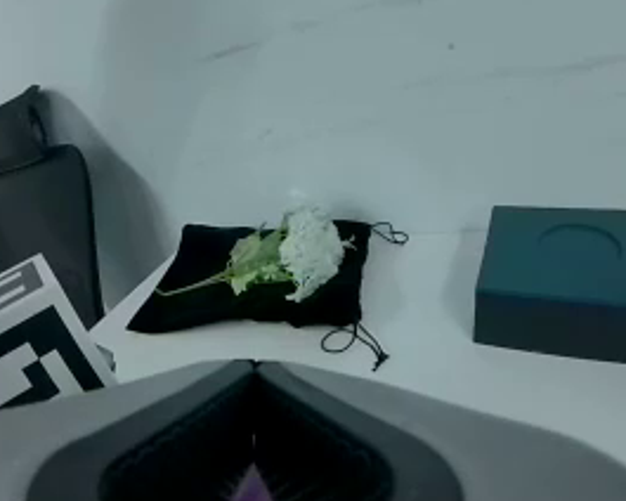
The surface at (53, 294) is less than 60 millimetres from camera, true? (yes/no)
no
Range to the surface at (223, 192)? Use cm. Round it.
60
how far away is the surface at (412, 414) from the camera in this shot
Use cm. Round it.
8
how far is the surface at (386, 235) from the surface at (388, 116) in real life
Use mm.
177
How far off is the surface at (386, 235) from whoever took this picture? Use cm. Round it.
54
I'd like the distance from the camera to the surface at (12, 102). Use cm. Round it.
59
